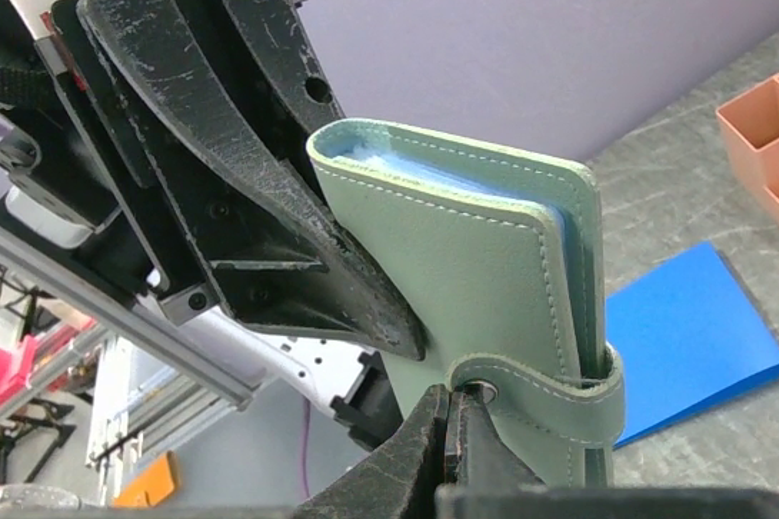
Work out how far the gripper fingertips are from the soft sage-green folding wallet near (488, 256). Use cm. 3.8
